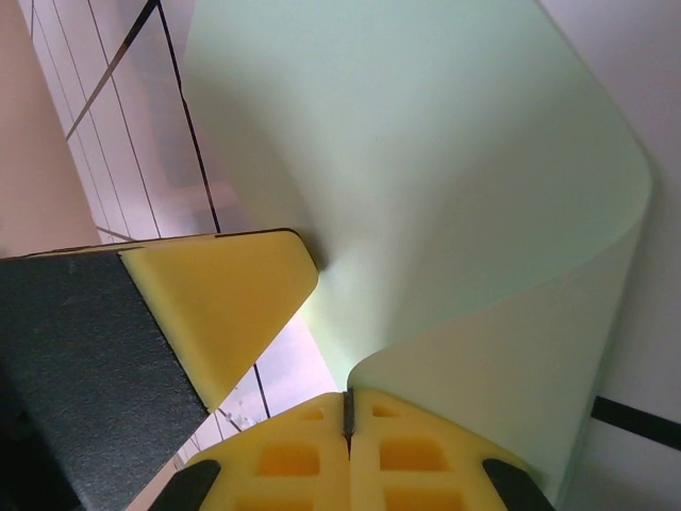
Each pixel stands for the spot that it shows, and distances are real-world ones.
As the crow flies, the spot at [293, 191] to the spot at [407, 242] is four centimetres.
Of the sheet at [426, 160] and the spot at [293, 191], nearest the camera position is the sheet at [426, 160].
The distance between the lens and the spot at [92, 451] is eight centimetres.
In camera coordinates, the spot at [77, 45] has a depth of twenty-six centimetres.
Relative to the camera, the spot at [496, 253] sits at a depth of seven centimetres.
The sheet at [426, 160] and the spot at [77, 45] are twenty-nine centimetres apart.
